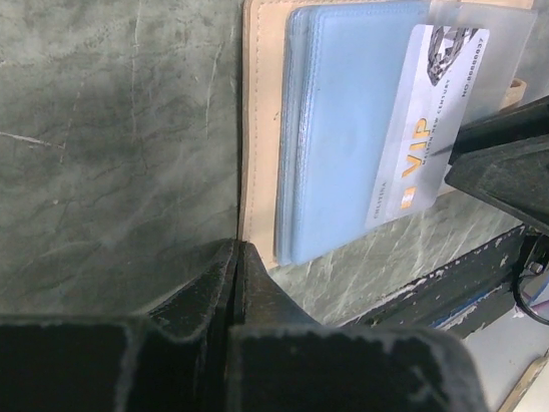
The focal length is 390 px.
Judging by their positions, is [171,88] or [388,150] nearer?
[171,88]

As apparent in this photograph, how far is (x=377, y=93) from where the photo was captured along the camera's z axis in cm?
14.3

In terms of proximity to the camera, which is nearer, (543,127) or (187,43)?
(187,43)

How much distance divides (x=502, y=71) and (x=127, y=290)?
196mm

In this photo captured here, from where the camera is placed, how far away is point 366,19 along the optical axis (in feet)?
0.41

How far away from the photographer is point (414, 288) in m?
0.27

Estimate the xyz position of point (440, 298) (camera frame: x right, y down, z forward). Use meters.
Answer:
(0.126, 0.070, 0.304)

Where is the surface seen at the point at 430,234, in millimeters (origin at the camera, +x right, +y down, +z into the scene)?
(97, 17, 249)

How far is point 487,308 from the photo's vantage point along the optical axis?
0.38 metres

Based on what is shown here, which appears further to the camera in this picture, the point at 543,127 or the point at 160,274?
the point at 543,127

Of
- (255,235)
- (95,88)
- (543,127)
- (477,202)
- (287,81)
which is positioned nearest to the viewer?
(95,88)

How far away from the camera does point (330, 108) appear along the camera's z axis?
132mm

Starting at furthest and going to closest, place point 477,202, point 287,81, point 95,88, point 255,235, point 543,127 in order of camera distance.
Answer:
1. point 477,202
2. point 543,127
3. point 255,235
4. point 287,81
5. point 95,88

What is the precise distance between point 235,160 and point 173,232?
0.106ft

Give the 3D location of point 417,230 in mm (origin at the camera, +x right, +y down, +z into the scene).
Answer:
(84, 14, 236)

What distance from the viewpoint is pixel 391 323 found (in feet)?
0.89

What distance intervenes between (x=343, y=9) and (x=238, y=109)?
0.04m

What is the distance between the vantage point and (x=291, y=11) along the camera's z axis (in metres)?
0.12

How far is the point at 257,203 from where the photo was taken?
0.14m

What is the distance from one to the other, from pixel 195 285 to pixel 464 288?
28.9cm

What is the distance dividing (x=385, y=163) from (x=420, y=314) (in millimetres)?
172

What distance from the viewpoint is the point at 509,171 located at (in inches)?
6.27

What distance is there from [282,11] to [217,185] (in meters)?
0.06
